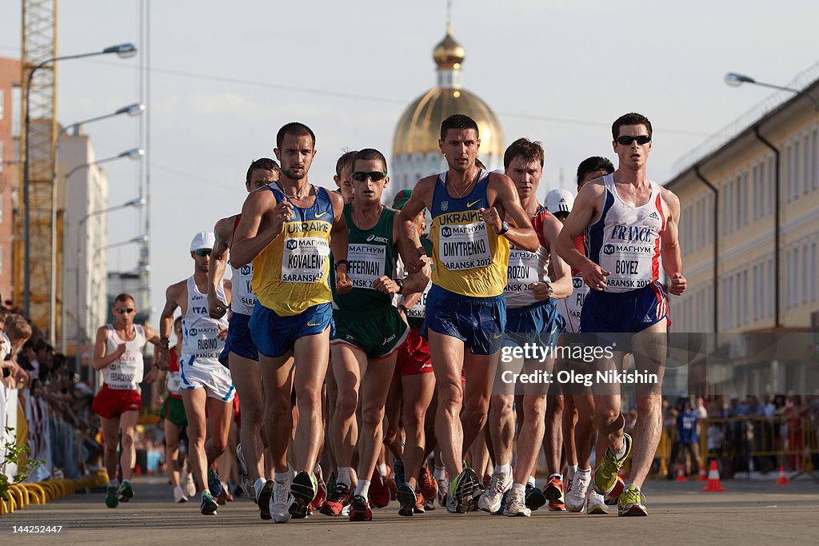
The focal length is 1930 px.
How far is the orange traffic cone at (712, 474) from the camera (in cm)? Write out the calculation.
Endpoints: (714, 460), (714, 491)
True span ≈ 41.2 cm
Apparent span = 491 − 460 = 31 px
Distance = focal length × true span ÷ apparent span = 1930 × 41.2 ÷ 31 = 2565.0 cm
